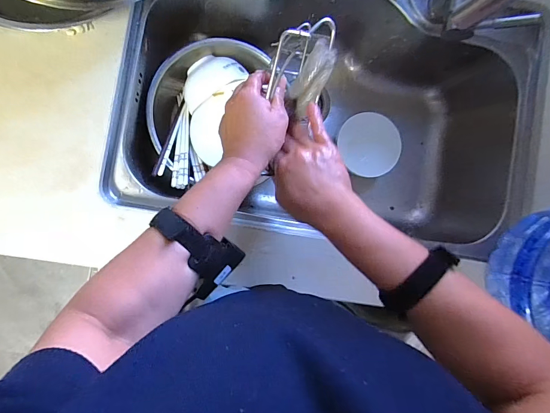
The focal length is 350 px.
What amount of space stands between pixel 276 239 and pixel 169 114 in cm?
33.9

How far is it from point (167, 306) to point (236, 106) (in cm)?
21.8

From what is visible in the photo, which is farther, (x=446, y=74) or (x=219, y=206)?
(x=446, y=74)

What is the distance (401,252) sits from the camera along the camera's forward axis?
0.350 meters

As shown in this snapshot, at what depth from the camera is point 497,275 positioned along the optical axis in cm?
56.5

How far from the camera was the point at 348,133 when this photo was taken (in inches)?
29.26

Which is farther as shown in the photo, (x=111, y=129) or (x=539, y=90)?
(x=539, y=90)

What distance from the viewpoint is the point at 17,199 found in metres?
0.445

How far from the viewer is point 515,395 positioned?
291 millimetres

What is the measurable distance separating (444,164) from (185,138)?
54.9cm

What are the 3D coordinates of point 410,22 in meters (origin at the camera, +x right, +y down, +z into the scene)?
(0.230, -0.318, 0.602)

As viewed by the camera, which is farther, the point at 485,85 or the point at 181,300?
the point at 485,85

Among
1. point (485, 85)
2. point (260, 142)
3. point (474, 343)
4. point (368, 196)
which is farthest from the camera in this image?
point (368, 196)

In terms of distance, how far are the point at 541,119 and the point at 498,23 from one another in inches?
7.46

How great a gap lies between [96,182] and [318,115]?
32.2 centimetres

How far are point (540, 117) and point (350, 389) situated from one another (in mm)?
632

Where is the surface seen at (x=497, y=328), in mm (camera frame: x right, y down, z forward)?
(178, 97, 314)

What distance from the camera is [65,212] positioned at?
0.460 metres

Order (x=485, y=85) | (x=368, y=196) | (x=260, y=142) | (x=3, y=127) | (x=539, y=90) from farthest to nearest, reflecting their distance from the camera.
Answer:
1. (x=368, y=196)
2. (x=485, y=85)
3. (x=539, y=90)
4. (x=3, y=127)
5. (x=260, y=142)

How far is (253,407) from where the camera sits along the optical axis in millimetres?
176

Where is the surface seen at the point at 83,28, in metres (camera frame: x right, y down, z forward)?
(-0.270, -0.251, 0.446)

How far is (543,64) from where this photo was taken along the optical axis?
62.2 centimetres

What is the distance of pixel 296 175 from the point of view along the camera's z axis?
0.393 metres
